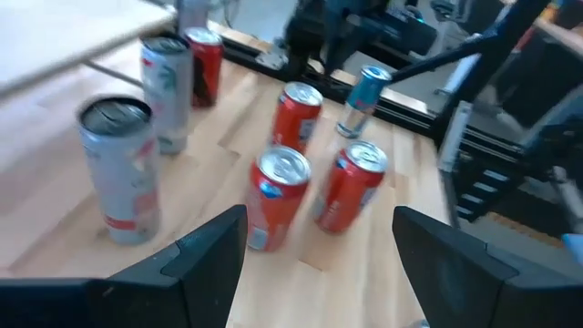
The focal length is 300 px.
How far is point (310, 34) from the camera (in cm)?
61.0
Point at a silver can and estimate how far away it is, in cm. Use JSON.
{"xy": [167, 54], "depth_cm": 33.0}
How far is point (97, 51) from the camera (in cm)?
31.6
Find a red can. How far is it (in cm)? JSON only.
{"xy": [359, 168], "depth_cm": 33.6}
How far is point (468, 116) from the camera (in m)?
0.63
